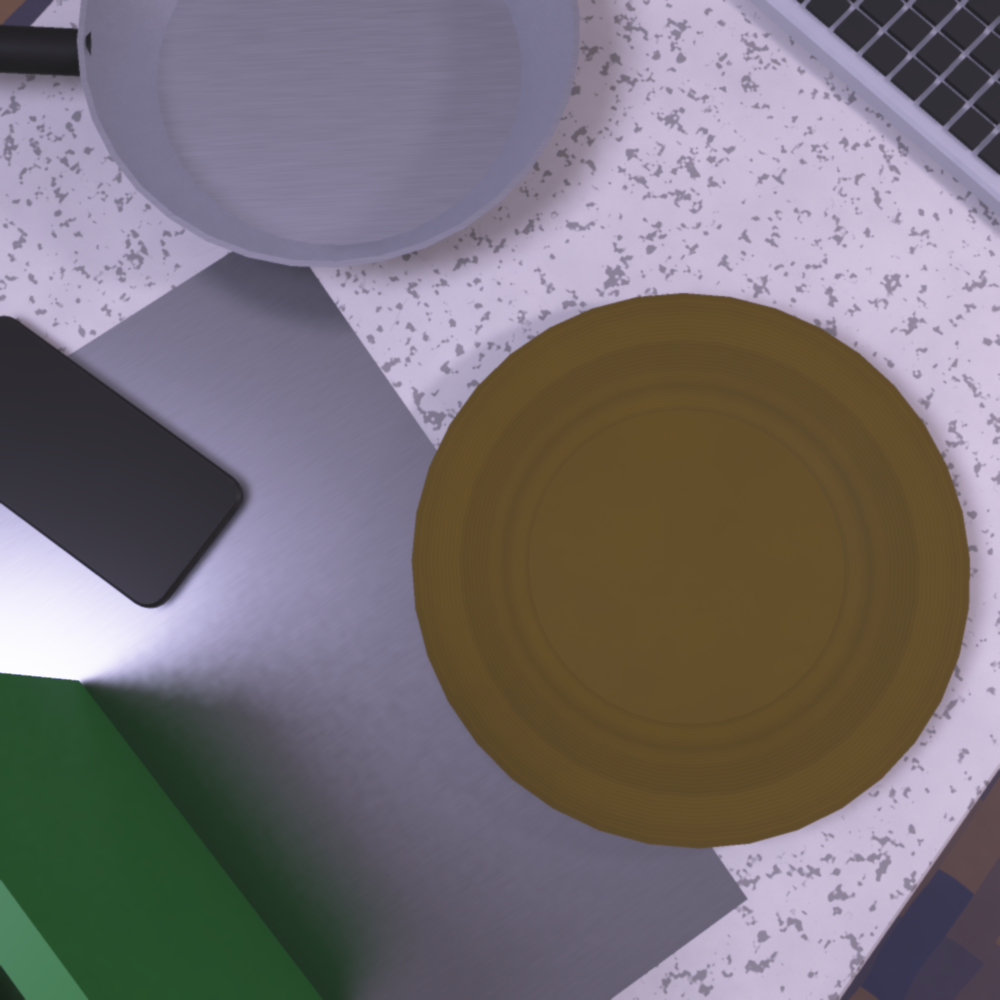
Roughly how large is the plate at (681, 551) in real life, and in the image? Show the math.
Actual span ~ 25.8 cm
Edge pixels: (566, 320), (816, 820)
Span in pixels = sqrt((816 - 566)**2 + (820 - 320)**2) = 559 px
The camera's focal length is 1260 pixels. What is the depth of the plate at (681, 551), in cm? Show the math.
Distance from the camera = focal length * actual span / span in pixels = 1260 * 25.8 / 559 = 58.2 cm
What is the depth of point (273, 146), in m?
0.634
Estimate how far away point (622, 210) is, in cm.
63.3
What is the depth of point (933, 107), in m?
0.625
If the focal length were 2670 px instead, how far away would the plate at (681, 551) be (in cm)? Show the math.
Distance from the camera = focal length * actual span / span in pixels = 2670 * 25.8 / 559 = 123.2 cm
